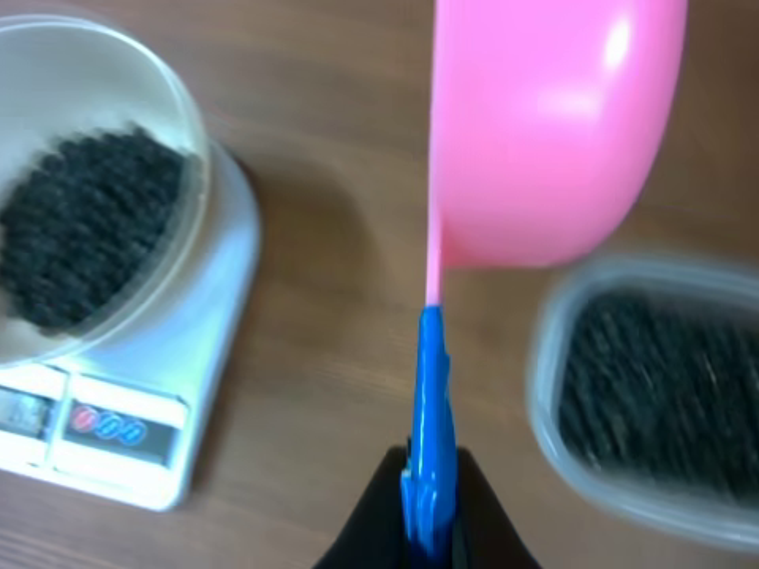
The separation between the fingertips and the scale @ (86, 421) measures twenty-seven centimetres.
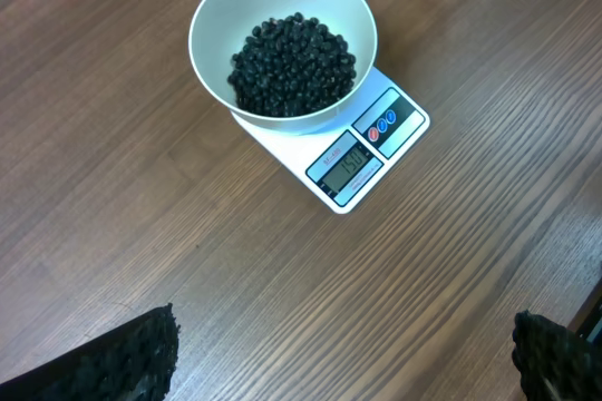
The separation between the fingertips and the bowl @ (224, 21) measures thirty-five centimetres.
